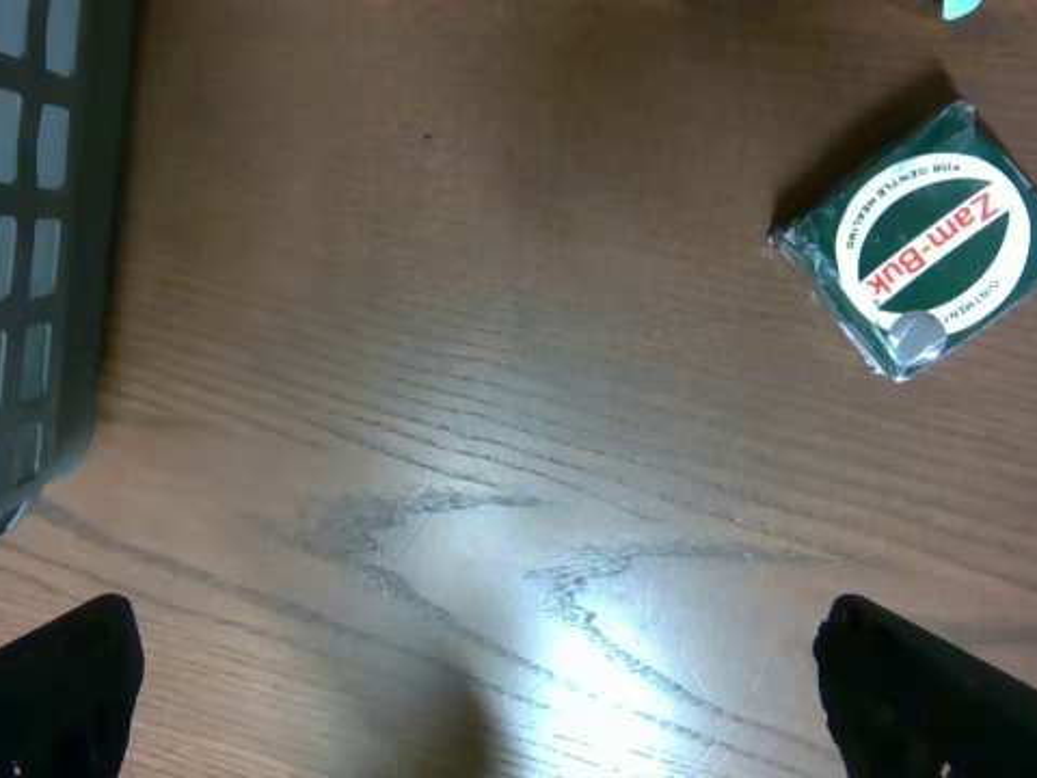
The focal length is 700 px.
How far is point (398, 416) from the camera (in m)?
0.279
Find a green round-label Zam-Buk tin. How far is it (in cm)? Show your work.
Pixel: (934, 240)
Opposite edges: (872, 167), (984, 326)
Apparent size = sqrt((984 - 872)^2 + (326 - 167)^2) = 194 px
Real size: about 6.1 cm
Distance from the camera = focal length * real size / apparent size = 700 * 6.1 / 194 = 22.0 cm
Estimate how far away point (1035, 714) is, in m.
0.062
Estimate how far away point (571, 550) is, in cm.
27.6
